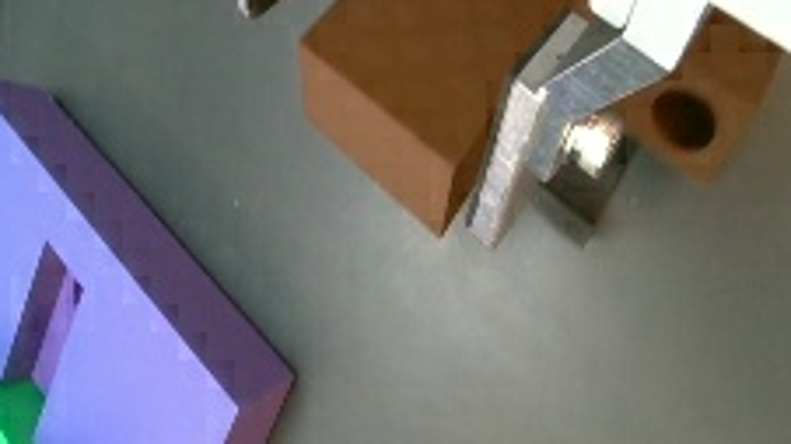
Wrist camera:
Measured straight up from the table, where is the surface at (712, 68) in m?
It's 0.05 m up.
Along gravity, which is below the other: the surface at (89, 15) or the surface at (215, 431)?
The surface at (89, 15) is lower.
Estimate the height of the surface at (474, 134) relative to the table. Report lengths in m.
Its height is 0.09 m.
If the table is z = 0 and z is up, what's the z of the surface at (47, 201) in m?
It's 0.05 m up.
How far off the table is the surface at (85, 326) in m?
Its height is 0.05 m.
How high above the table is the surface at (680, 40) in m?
Its height is 0.14 m.
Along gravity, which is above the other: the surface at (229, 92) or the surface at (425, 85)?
It's the surface at (425, 85).
